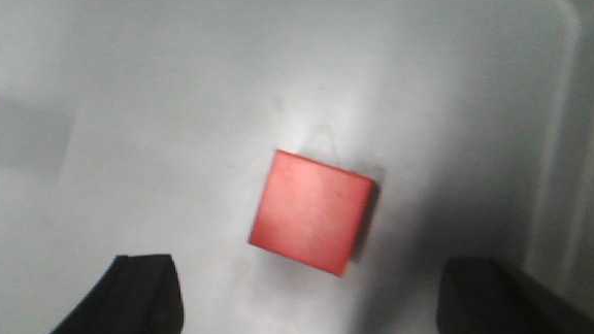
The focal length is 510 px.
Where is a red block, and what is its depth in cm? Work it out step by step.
Location: (314, 202)
Endpoints: (262, 196), (358, 228)
Apparent span = √((358 − 262)² + (228 − 196)²) = 101 px
Physical span ≈ 3.5 cm
Depth = focal length × physical span ÷ apparent span = 510 × 3.5 ÷ 101 = 17.7 cm
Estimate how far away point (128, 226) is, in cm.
23.6
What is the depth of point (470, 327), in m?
0.093
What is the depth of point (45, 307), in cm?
24.2
